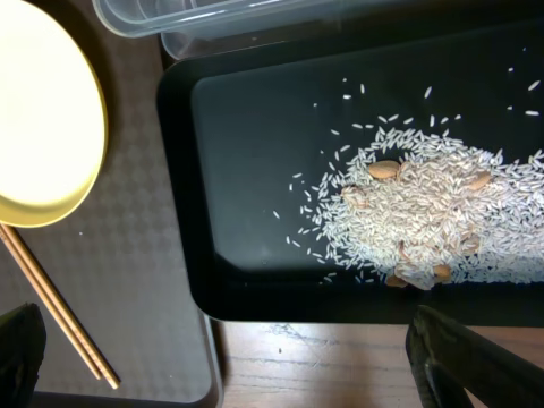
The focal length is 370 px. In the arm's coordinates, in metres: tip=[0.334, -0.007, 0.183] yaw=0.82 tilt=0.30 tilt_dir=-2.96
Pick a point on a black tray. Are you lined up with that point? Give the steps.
Black tray: at (245, 128)
Going straight down, the gripper lands at: (285, 188)
Offset right in the picture ≈ -0.030 m
Offset up in the picture ≈ 0.043 m
Picture right, in the arm's axes = (cos(yaw), sin(yaw)) = (cos(0.82), sin(0.82)) = (0.682, 0.731)
Picture up, in the arm's axes = (-sin(yaw), cos(yaw)) = (-0.731, 0.682)
Move = offset right * picture right + offset up * picture up = -0.030 * (0.682, 0.731) + 0.043 * (-0.731, 0.682) = (-0.052, 0.007) m
Goal = tip + move = (0.334, -0.007) + (-0.052, 0.007) = (0.282, 0.000) m
Length of the move = sqrt((-0.052)^2 + 0.007^2) = 0.052 m
Lined up (within 0.02 m)? 0.052 >= 0.02, so no
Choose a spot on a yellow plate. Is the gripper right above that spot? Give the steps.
Yellow plate: at (11, 107)
Going straight down, the gripper lands at: (285, 188)
Offset right in the picture ≈ -0.236 m
Offset up in the picture ≈ 0.058 m
Picture right, in the arm's axes = (cos(yaw), sin(yaw)) = (cos(0.82), sin(0.82)) = (0.682, 0.731)
Picture up, in the arm's axes = (-sin(yaw), cos(yaw)) = (-0.731, 0.682)
Move = offset right * picture right + offset up * picture up = -0.236 * (0.682, 0.731) + 0.058 * (-0.731, 0.682) = (-0.203, -0.133) m
Goal = tip + move = (0.334, -0.007) + (-0.203, -0.133) = (0.131, -0.140) m
Length of the move = sqrt((-0.203)^2 + (-0.133)^2) = 0.243 m
Lined up (within 0.02 m)? 0.243 >= 0.02, so no
